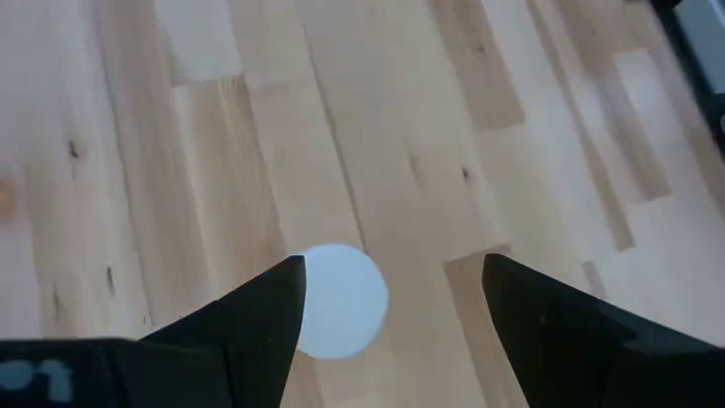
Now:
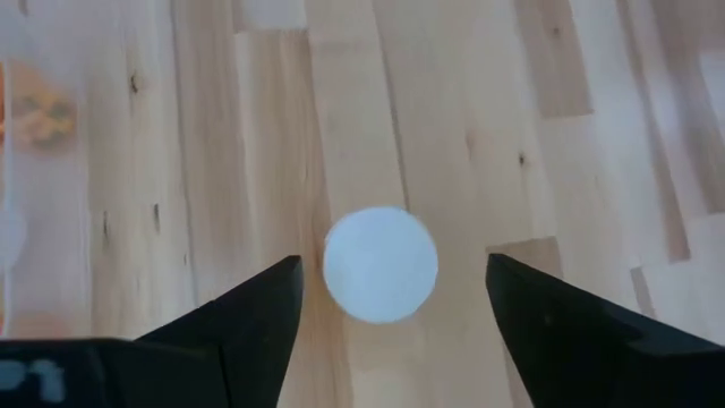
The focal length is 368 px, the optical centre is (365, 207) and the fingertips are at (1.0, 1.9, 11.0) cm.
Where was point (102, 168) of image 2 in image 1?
[47, 238]
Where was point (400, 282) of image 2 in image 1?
[351, 317]
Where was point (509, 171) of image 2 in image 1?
[455, 187]
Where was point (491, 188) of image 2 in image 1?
[440, 205]
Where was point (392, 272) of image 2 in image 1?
[342, 308]
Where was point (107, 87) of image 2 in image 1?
[44, 156]
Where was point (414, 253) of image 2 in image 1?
[361, 286]
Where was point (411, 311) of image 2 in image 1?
[364, 345]
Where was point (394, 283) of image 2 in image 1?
[345, 319]
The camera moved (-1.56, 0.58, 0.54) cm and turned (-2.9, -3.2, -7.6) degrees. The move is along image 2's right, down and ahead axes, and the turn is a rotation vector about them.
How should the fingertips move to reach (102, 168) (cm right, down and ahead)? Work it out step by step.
Match in image 1: (47, 238)
Lens distortion: small
Without the rotation = (47, 238) rotated by (2.9, 3.2, 7.6) degrees = (81, 179)
Shift in x = 81 − 102 = -21 px
Pixels from centre = 81 − 365 = -284 px
Depth = (focal length × move right − pixels from centre × move ahead) / shift = (368 × (-1.56) − (-284) × 0.54) / (-21) = (-574.08 − (-153.36)) / (-21) = -420.72 / (-21) = 20.0 cm
Right of the camera ≈ -14.5 cm
Down from the camera ≈ -2.2 cm
From the fingertips = (right, down, depth) − fingertips = (-14.5, -2.2, 20.0) − (1.0, 1.9, 11.0) = (-15.5, -4.1, 9.0) cm
Between the fingers? no
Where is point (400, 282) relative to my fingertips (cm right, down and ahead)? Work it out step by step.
Match in image 1: (351, 317)
Lens distortion: small
Without the rotation = (351, 317) rotated by (2.9, 3.2, 7.6) degrees = (359, 295)
Shift in x = 359 − 400 = -41 px
Pixels from centre = 359 − 365 = -6 px
Depth = (focal length × move right − pixels from centre × move ahead) / shift = (368 × (-1.56) − (-6) × 0.54) / (-41) = (-574.08 − (-3.24)) / (-41) = -570.84 / (-41) = 13.9 cm
Right of the camera = (x − centre x) × depth / focal length = (400 − 365) × 13.9 / 368 = 1.3 cm
Down from the camera = (y − centre y) × depth / focal length = (282 − 207) × 13.9 / 368 = 2.8 cm
From the fingertips = (right, down, depth) − fingertips = (1.3, 2.8, 13.9) − (1.0, 1.9, 11.0) = (0.3, 0.9, 2.9) cm
Between the fingers? no
